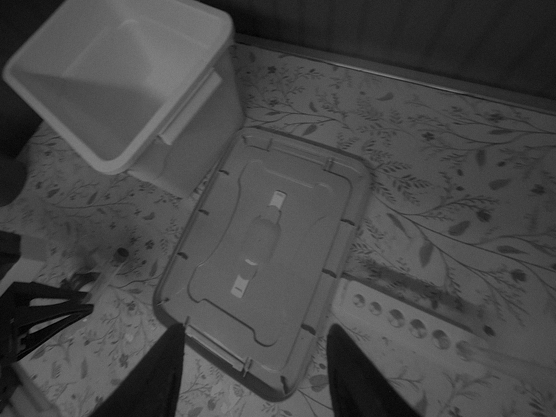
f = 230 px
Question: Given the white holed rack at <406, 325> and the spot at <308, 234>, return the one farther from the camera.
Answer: the spot at <308, 234>

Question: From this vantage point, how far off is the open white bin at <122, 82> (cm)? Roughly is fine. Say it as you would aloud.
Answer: forty-six centimetres

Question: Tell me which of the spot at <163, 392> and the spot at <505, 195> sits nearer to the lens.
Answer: the spot at <163, 392>

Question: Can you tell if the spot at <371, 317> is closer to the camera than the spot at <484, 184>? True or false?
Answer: true

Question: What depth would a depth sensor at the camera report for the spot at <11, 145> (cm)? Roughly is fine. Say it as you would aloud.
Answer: fifty-one centimetres

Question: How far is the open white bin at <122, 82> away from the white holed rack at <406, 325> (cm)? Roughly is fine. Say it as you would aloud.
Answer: sixty-three centimetres

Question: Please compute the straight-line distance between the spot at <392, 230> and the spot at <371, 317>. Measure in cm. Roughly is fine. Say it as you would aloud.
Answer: thirteen centimetres

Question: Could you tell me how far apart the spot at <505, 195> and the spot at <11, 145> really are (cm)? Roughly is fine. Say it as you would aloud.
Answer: ninety-eight centimetres

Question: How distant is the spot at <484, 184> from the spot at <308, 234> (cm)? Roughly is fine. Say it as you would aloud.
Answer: twenty-five centimetres

